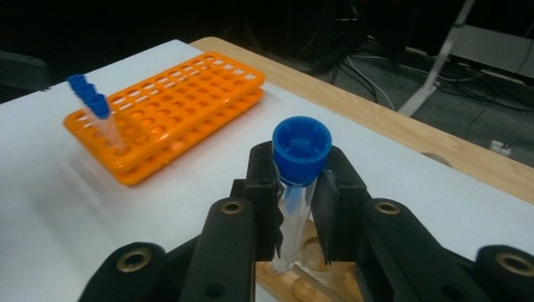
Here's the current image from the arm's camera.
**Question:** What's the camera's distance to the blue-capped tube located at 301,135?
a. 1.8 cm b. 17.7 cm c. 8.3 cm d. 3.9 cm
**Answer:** c

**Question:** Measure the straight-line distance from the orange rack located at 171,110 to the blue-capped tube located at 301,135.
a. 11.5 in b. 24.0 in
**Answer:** a

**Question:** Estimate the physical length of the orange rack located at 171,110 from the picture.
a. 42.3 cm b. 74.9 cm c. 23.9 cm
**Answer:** c

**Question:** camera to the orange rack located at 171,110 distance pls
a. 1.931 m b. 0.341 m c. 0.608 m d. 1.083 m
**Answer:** b

